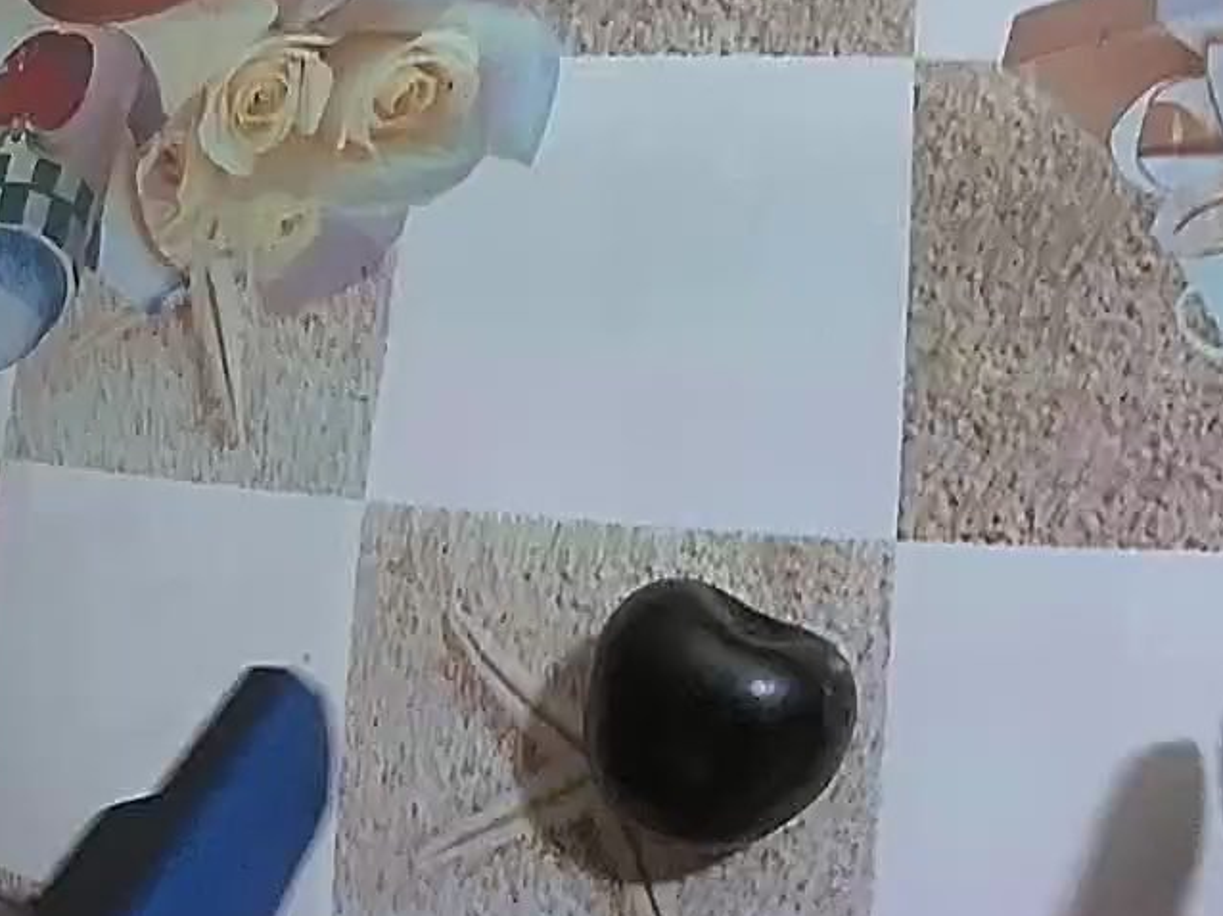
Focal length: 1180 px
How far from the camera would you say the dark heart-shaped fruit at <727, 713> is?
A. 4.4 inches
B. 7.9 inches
A

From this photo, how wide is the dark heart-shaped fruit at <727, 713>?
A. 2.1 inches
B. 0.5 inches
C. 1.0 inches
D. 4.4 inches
C

